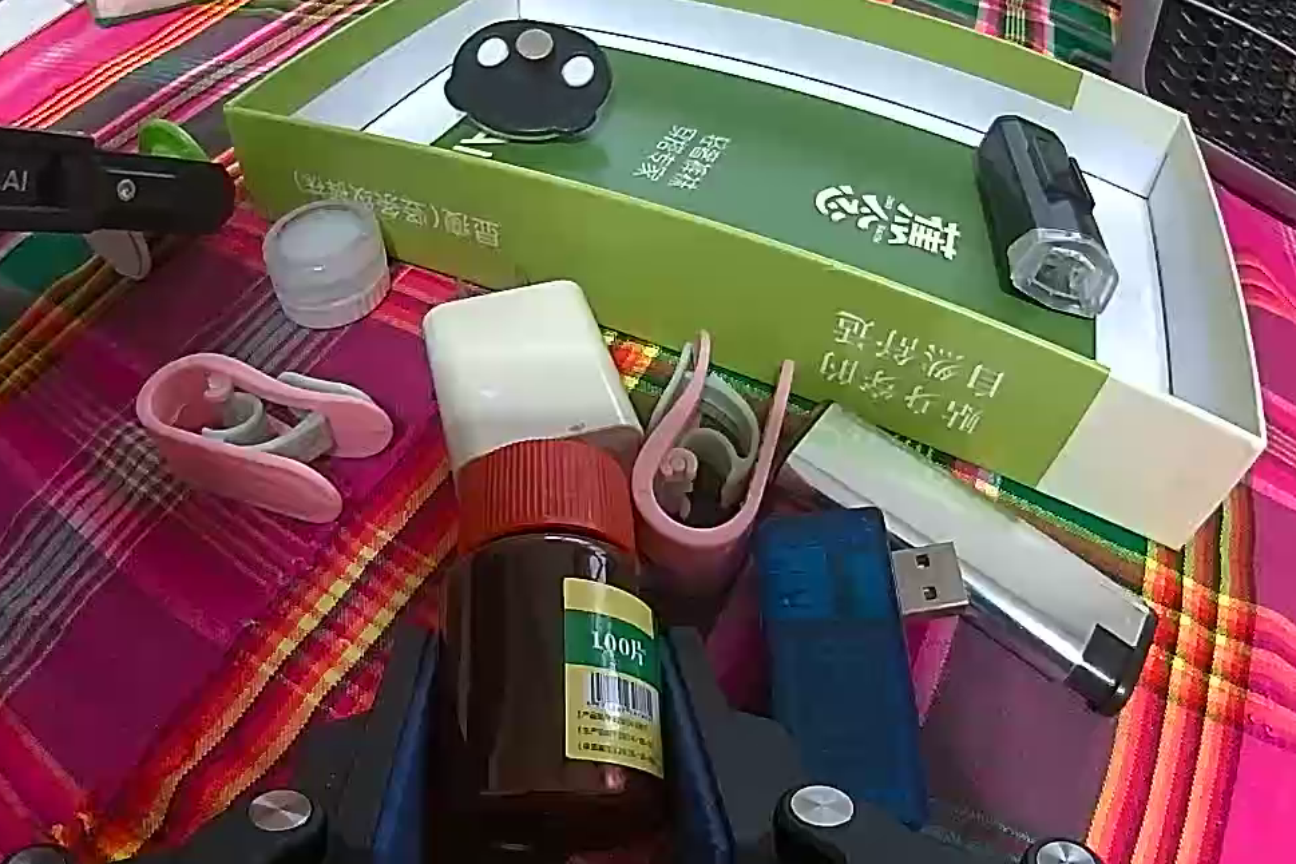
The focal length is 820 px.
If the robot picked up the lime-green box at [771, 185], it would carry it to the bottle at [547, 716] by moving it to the left in the frame.
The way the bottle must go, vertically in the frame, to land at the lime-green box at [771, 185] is up.
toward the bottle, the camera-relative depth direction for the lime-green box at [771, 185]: closer
